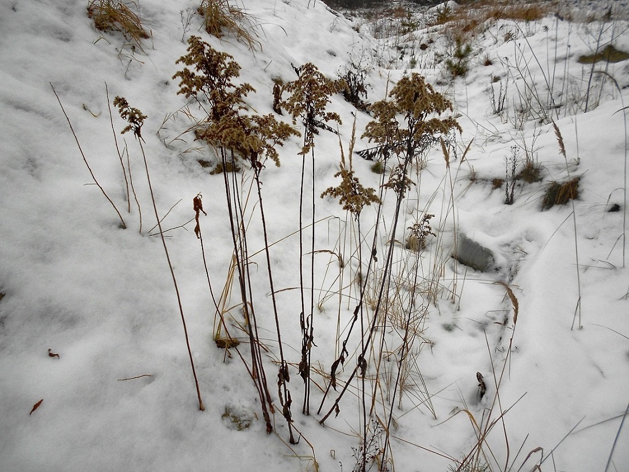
The dried goldenrod plant seen at <312, 120> — real length? Tell me briefly. -> Estimated 0.855 m.
How wide should I open the fingers to get around the dried leaf seen at <197, 209>? Answer in a sentence. -> My estimate is 0.029 m.
Give me the range from the camera to the dead vegetation clump seen at <560, 193>. Tell me briefly. -> Looks like 1.688 m.
How far is the brown plant stem seen at <86, 159> to the dried leaf seen at <197, 209>? Tell me briefly. -> Straight line: 0.807 m.
Report the longest visible dimension of the dried leaf seen at <197, 209>. Answer in a sentence. -> I'd guess 0.109 m.
Can you see whether the brown plant stem seen at <86, 159> or the dried leaf seen at <197, 209> is farther from the camera? Answer in a sentence. -> The brown plant stem, it's more distant.
How much length does the dead vegetation clump seen at <560, 193> have? Tell me briefly. -> About 0.212 m.
